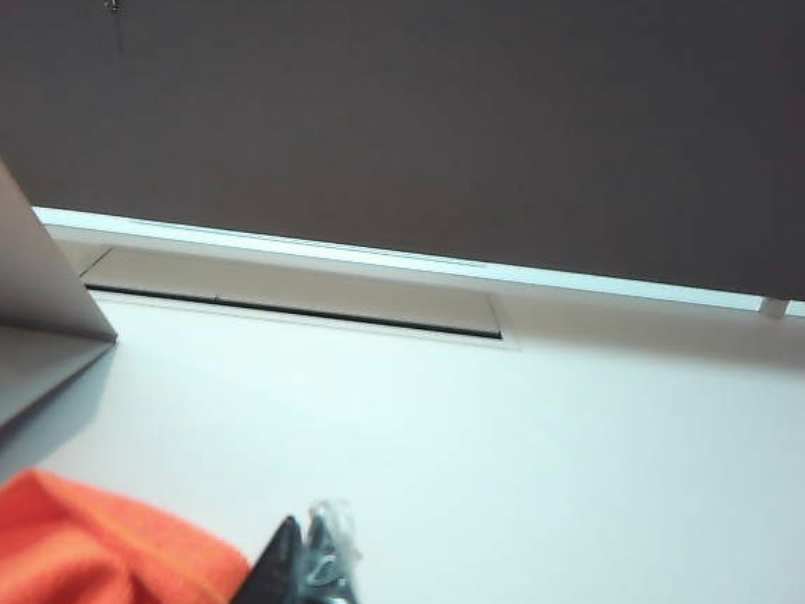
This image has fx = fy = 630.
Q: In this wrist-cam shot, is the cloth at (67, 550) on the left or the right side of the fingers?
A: left
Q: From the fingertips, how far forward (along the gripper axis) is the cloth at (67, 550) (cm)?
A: 8.1 centimeters
